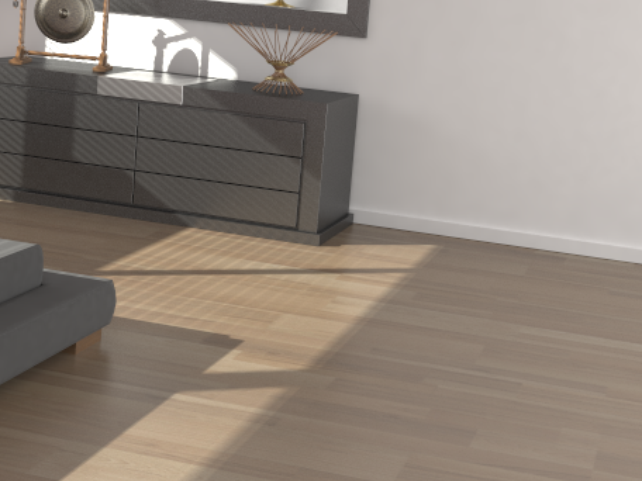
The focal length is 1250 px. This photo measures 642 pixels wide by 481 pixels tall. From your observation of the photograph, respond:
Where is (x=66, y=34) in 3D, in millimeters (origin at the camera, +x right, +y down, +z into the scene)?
(-1162, -945, 5709)

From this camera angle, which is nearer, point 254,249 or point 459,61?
point 254,249

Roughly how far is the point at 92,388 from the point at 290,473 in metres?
0.72

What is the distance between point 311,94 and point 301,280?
108cm

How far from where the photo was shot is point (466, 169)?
5628 millimetres

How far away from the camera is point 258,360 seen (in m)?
3.77

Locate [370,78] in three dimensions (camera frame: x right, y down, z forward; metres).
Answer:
(0.23, -0.74, 5.68)

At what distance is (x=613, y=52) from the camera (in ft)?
17.5

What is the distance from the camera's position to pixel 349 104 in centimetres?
552

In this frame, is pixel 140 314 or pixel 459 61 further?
pixel 459 61

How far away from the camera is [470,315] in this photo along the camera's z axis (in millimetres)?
4433

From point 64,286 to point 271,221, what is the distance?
5.74 feet

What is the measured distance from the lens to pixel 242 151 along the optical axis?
5331 millimetres

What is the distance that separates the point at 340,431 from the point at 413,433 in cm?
19

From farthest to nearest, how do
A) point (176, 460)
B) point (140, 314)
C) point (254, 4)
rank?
point (254, 4) > point (140, 314) > point (176, 460)

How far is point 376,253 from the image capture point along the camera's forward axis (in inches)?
206

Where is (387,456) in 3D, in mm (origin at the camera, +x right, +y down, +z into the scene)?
(167, 531, 3129)

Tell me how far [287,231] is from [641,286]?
58.3 inches

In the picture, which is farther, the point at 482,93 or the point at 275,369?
the point at 482,93

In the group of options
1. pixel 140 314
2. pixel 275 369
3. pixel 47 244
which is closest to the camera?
pixel 275 369

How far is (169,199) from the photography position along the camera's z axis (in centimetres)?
547

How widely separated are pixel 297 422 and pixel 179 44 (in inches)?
119

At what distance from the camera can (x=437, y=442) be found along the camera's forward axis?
3.24m
